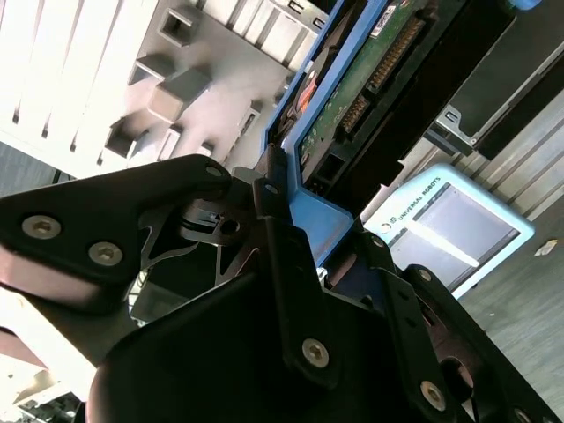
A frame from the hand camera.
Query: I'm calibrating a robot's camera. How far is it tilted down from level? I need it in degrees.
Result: 59°.
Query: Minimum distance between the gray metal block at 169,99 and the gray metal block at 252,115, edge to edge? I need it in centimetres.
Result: 5.4 cm.
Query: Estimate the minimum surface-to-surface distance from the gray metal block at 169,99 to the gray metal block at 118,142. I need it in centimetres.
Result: 9.7 cm.
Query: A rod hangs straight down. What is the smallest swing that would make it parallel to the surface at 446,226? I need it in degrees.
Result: 88°.
